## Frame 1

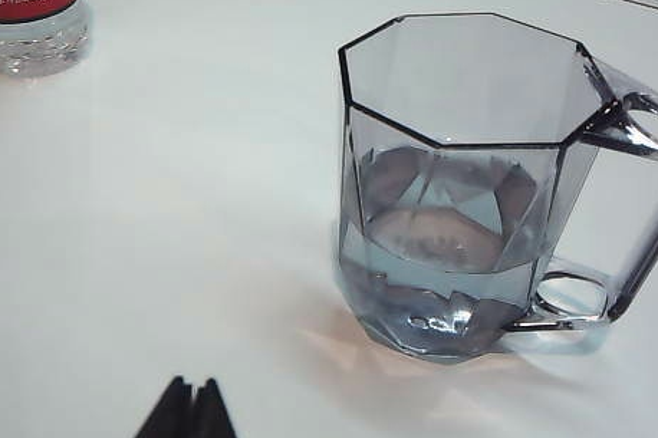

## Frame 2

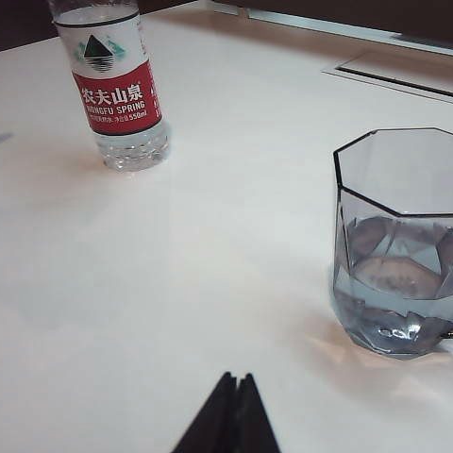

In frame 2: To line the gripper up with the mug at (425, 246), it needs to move 0.07 meters right.
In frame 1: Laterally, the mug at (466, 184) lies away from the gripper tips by 0.07 meters right.
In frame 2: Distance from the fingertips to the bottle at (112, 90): 0.32 meters.
